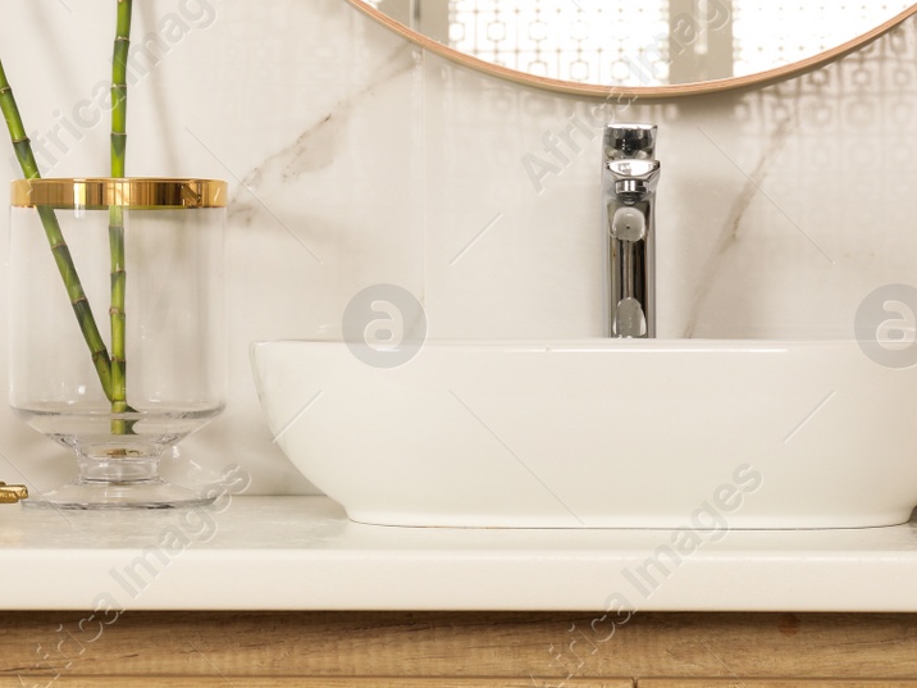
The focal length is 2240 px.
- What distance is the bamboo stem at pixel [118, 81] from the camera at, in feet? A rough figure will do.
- 5 ft.
